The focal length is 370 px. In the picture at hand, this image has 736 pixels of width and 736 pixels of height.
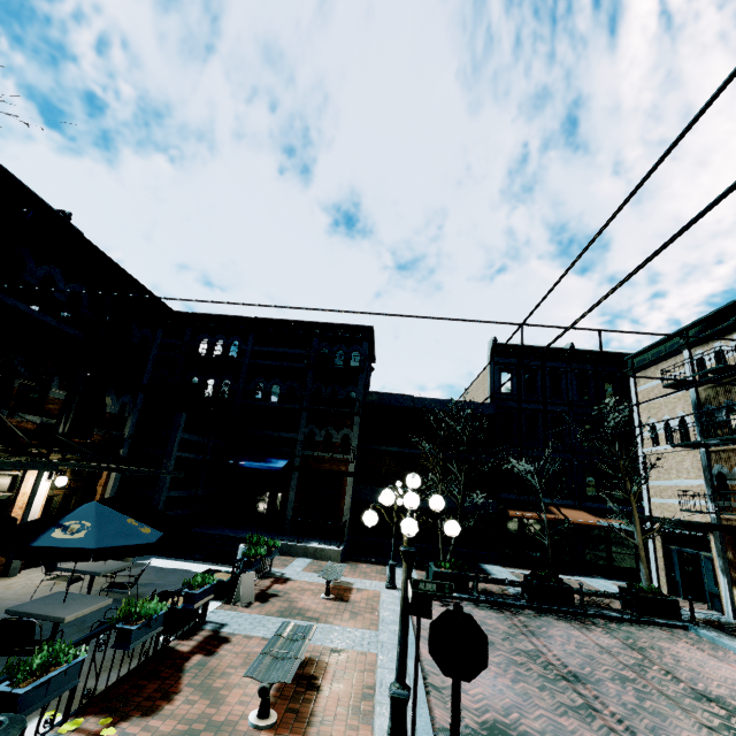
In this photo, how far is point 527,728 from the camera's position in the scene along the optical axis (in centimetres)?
616

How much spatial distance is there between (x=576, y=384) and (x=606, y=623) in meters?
15.4

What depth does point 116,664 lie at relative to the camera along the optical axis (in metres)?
6.50

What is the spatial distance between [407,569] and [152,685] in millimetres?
4715

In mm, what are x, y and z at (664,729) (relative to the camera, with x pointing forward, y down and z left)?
(6566, 6454, -5284)

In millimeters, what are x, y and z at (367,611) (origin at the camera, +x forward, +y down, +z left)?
(10641, 7033, 17)

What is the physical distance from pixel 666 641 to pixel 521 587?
4.24 meters

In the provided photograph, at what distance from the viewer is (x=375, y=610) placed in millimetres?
10820

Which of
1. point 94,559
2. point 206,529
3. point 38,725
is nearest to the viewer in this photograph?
point 38,725

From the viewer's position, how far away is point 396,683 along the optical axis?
16.6 ft

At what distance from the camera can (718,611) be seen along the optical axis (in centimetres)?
1482

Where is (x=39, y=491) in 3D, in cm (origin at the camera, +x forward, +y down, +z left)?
(1080, 363, 964)

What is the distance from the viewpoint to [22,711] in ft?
13.0

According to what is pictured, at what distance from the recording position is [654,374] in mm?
19297

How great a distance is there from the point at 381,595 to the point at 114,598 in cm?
768

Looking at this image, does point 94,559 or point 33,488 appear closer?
point 94,559

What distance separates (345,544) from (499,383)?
554 inches

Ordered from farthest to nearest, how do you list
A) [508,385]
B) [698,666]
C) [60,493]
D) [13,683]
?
[508,385] > [60,493] > [698,666] > [13,683]

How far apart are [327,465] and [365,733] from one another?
14834 mm

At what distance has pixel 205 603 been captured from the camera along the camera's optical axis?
8766 millimetres

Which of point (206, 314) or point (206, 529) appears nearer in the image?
point (206, 529)

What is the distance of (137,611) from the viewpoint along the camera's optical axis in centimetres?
591
